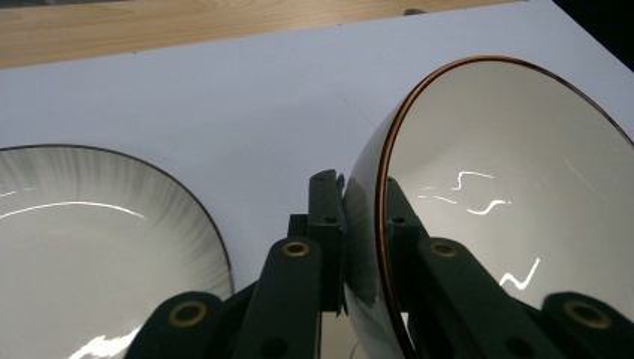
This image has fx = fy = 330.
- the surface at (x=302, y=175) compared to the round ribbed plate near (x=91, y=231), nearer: the round ribbed plate near (x=91, y=231)
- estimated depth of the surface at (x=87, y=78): 23.7cm
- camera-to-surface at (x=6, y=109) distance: 21.1cm
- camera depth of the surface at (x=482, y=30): 40.7cm
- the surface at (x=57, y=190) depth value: 17.9cm
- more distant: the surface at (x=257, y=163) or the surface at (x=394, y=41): the surface at (x=394, y=41)
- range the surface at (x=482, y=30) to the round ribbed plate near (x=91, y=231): 45.9cm
